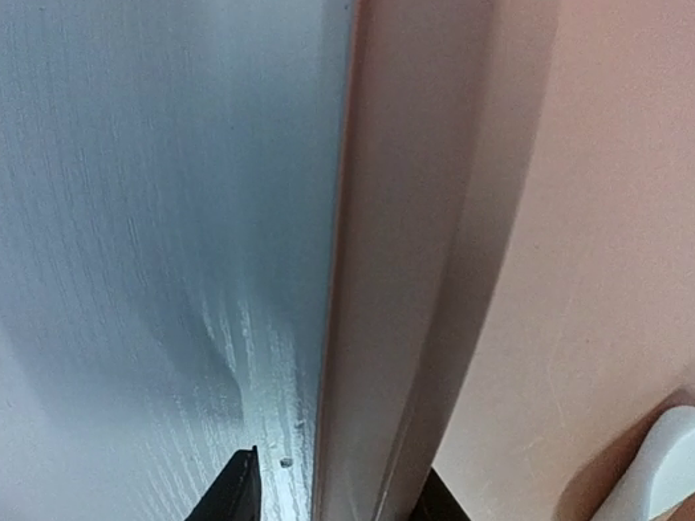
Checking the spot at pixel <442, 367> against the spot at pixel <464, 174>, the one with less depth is the spot at pixel <464, 174>.
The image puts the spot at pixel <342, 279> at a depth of 86 millimetres.
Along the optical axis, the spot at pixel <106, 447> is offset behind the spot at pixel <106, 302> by 20 millimetres.
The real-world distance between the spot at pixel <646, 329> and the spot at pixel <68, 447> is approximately 168 millimetres.
